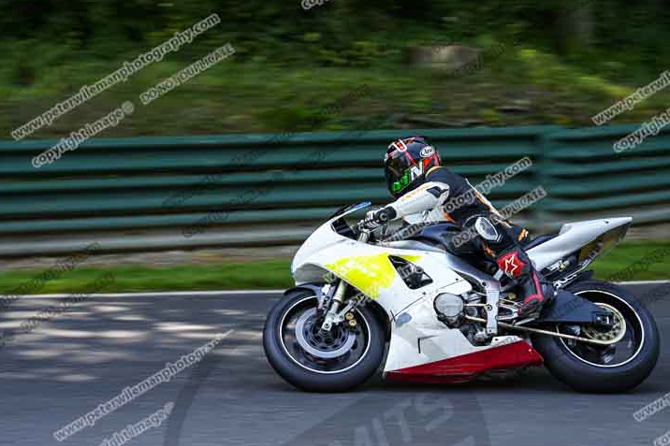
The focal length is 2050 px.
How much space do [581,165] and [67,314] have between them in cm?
842

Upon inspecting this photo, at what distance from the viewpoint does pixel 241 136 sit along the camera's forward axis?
23585mm

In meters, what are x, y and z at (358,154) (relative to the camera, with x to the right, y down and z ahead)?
(0.28, -0.80, 23.90)

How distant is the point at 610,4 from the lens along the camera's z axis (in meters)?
36.8

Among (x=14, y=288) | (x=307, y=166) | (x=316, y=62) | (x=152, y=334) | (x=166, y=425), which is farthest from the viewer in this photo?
(x=316, y=62)

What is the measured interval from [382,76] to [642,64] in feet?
20.6

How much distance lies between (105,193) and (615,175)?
630 centimetres

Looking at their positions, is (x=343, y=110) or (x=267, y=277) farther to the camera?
(x=343, y=110)

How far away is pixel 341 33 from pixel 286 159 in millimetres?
9768

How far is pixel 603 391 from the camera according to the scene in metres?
13.0

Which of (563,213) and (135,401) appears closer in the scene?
(135,401)

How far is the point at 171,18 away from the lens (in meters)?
33.2

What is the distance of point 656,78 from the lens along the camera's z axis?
33.3 meters

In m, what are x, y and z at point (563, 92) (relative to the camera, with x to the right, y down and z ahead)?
(3.17, -1.82, 28.36)

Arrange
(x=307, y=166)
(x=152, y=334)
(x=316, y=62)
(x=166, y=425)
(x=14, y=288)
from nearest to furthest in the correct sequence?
(x=166, y=425) → (x=152, y=334) → (x=14, y=288) → (x=307, y=166) → (x=316, y=62)

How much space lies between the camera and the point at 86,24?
32.9 m

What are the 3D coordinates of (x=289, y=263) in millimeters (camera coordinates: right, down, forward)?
(-491, 435, 22125)

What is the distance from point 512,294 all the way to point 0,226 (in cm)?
1072

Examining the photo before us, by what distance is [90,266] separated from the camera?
2234 centimetres

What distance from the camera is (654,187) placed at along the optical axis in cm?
2541

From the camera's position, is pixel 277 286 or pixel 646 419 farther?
pixel 277 286

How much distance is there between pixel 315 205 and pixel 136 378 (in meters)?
9.94

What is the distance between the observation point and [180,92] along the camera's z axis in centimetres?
2781
